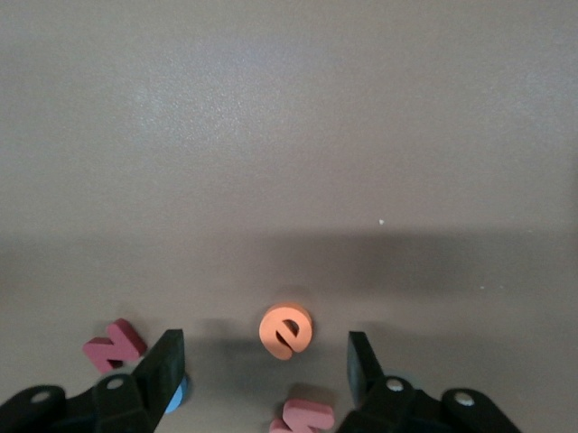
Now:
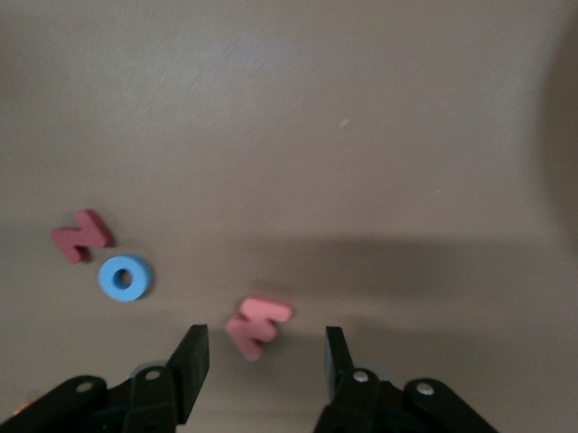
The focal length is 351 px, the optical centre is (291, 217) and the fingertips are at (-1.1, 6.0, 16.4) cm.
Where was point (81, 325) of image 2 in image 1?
out of view
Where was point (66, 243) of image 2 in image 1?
[99, 356]
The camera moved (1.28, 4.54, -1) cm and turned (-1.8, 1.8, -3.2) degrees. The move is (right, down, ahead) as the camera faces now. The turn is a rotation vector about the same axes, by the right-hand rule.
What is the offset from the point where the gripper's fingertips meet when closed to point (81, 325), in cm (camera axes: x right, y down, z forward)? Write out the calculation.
Match in image 1: out of view, so can't triangulate
Depth ≈ 19.6 cm
Right of the camera ≈ -11.9 cm
Down from the camera ≈ 6.1 cm
From the fingertips = (right, down, depth) − fingertips = (-11.9, 6.1, 19.6) − (-1.1, 6.0, 16.4) = (-10.8, 0.1, 3.2) cm
Would the fingertips close on that exact spot? no
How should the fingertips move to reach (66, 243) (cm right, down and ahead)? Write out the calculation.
Match in image 1: (99, 356)
Lens distortion: small
Corrected for the turn = (99, 356) rotated by (1.8, -1.8, 3.2) degrees = (79, 335)
Parallax in y = 335 − 243 = 92 px
Pixels from centre = 335 − 217 = 118 px
Depth = (focal length × move down − pixels from centre × move ahead) / parallax = (351 × 4.54 − 118 × (-1)) / 92 = (1593.54 − (-118)) / 92 = 1711.54 / 92 = 18.6 cm
Right of the camera ≈ -12.1 cm
Down from the camera ≈ 1.4 cm
From the fingertips = (right, down, depth) − fingertips = (-12.1, 1.4, 18.6) − (-1.1, 6.0, 16.4) = (-11.0, -4.6, 2.2) cm
Would the fingertips close on that exact spot? no
